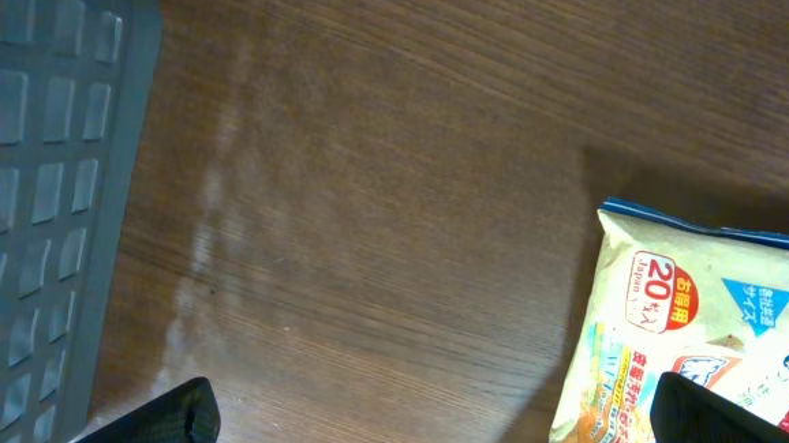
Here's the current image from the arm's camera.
> How far do the arm's fingertips sit from the yellow snack bag at pixel (714, 301)? (Unit: meters)
Looks like 0.181 m.
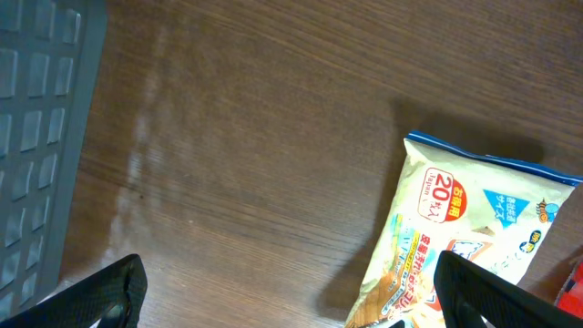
> How far do the arm's fingertips sit from the yellow snack bag at pixel (476, 204)? (Unit: meters)
Looks like 0.179 m.
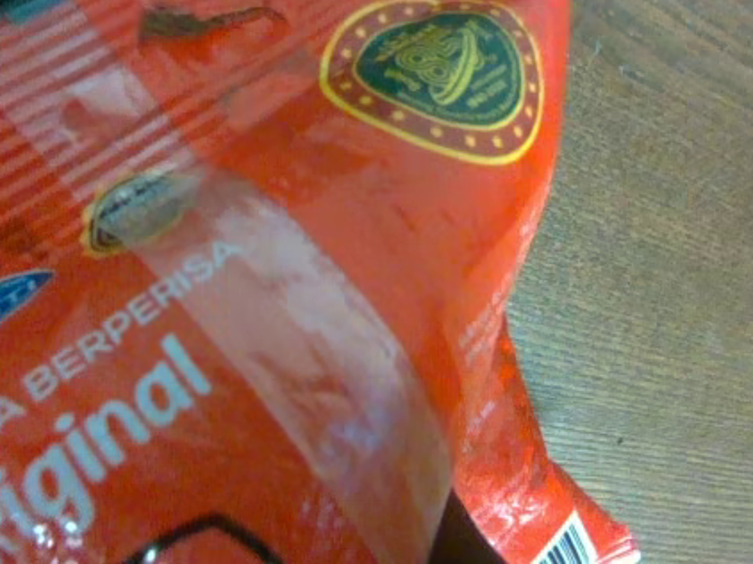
> How far do the arm's fingertips sit from the packet at pixel (72, 207)? (Unit: meters)
Looks like 0.059 m.
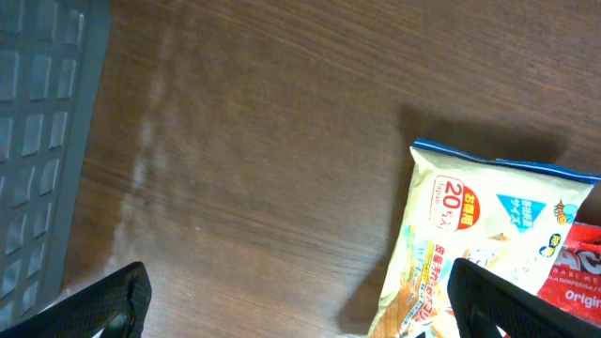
> How far do the arm's fingertips sit from the red candy bag at pixel (570, 290)? (Unit: meters)
Looks like 0.266 m.
